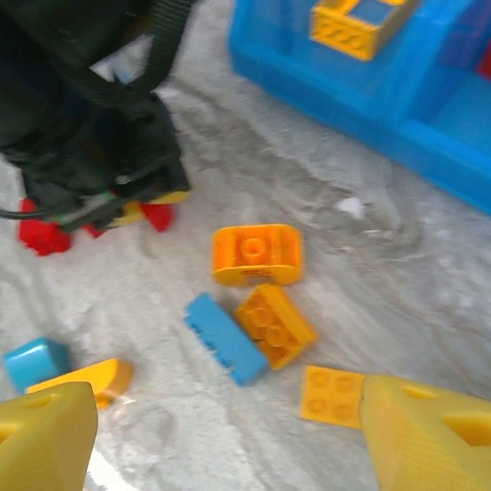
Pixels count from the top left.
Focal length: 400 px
* **the orange lego at column 275, row 324 side relative to gripper (left/right):** right
* **the blue lego at column 224, row 338 separation from fingertips (m):** 0.164
* **forward reach from the jaw tips to the orange lego at column 275, row 324 (m):** 0.143
